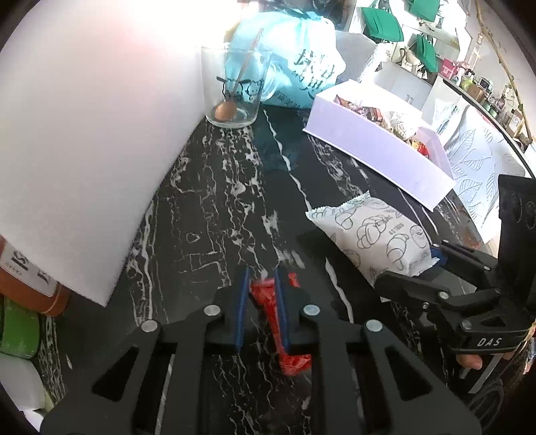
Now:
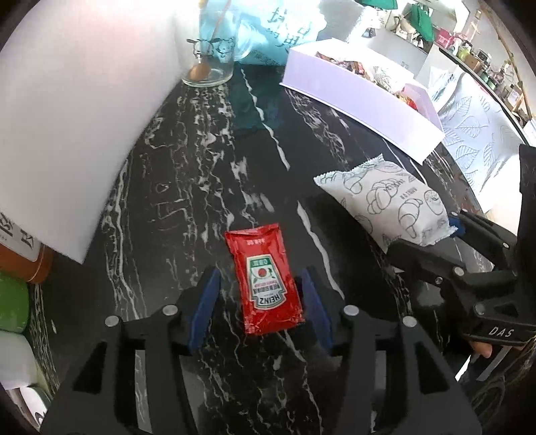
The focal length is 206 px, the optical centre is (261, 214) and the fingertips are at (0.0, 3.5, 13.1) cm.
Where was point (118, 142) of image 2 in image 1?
[144, 182]
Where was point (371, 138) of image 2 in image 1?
[388, 189]
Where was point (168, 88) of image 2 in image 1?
[192, 125]
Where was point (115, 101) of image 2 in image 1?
[143, 138]
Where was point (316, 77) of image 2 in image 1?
[339, 126]
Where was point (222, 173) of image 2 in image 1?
[254, 227]
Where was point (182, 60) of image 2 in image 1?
[207, 96]
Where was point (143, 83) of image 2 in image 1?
[170, 120]
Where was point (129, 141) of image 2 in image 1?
[155, 180]
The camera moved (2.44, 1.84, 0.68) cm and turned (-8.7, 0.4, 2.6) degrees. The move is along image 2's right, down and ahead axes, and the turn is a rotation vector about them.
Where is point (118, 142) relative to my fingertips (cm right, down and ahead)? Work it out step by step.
In image 1: (144, 182)
Lens distortion: too large to triangulate
Estimated depth ≈ 14.4 cm
Right of the camera ≈ -12.9 cm
Down from the camera ≈ -6.6 cm
Offset = (right, down, depth) - fingertips = (-12.9, -6.6, 14.4) - (0.0, 3.5, 13.1) = (-12.9, -10.1, 1.3) cm
Between the fingers? no
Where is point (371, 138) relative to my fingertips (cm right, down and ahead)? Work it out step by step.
In image 1: (388, 189)
Lens distortion: too large to triangulate
Estimated depth ≈ 21.6 cm
Right of the camera ≈ 13.5 cm
Down from the camera ≈ -9.5 cm
Offset = (right, down, depth) - fingertips = (13.5, -9.5, 21.6) - (0.0, 3.5, 13.1) = (13.5, -13.0, 8.5) cm
Between the fingers? no
